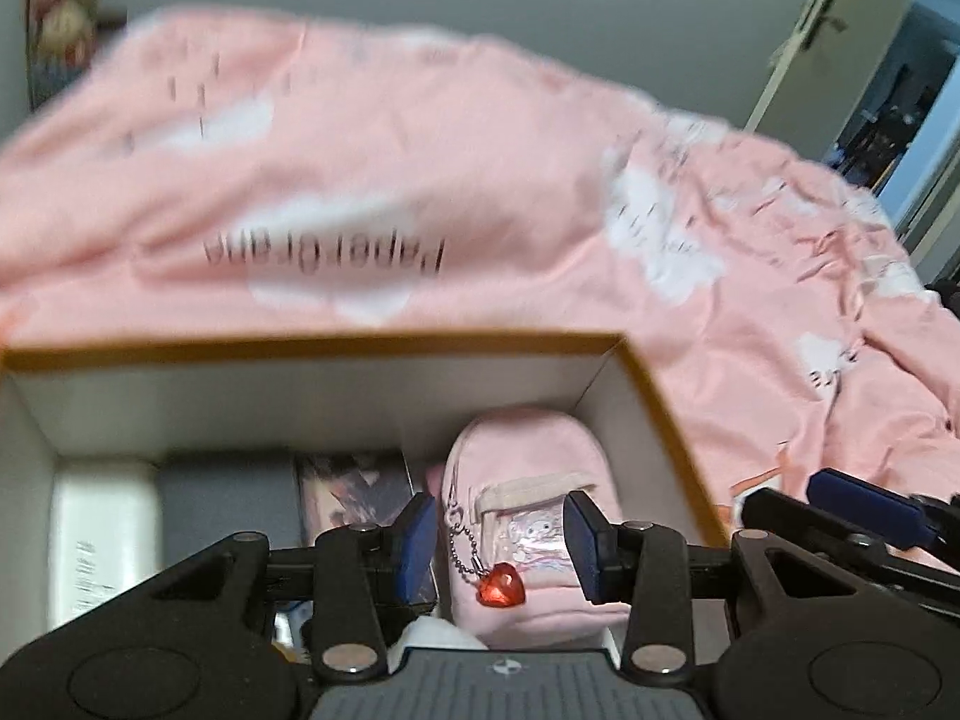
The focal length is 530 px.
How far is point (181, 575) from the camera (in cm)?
7.5
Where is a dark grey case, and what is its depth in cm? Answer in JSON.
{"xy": [223, 494], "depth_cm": 22.5}
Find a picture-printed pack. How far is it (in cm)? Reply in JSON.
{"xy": [357, 480], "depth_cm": 26.5}
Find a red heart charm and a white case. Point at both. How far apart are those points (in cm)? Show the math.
Red heart charm: pixel (502, 587), depth ≈ 21.7 cm
White case: pixel (103, 544), depth ≈ 18.8 cm
Difference across the image ≈ 19.1 cm
Depth difference = 21.7 - 18.8 = 2.9 cm
Straight-line distance = √(difference across the image² + depth difference²) = √(19.1² + 2.9²) = 19.3 cm
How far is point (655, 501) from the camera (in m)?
0.245
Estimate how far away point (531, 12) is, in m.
1.495
